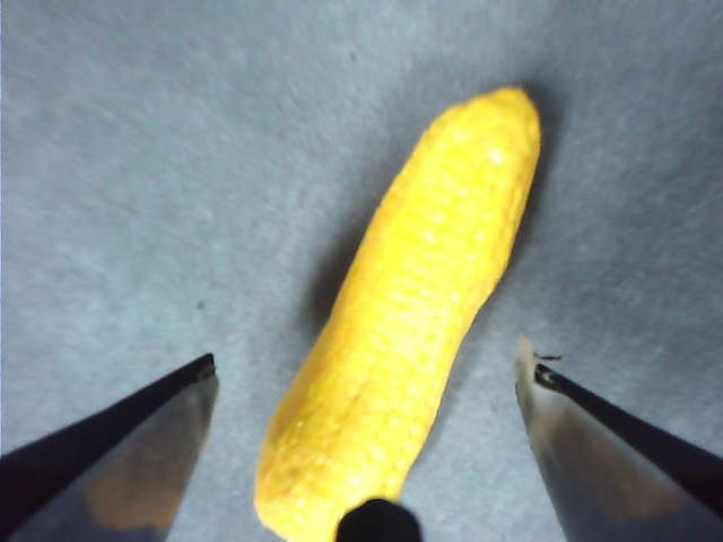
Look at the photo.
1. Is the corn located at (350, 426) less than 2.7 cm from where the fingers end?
Yep.
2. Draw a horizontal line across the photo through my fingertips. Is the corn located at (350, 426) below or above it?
Below.
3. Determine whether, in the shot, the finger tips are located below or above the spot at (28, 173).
Below.
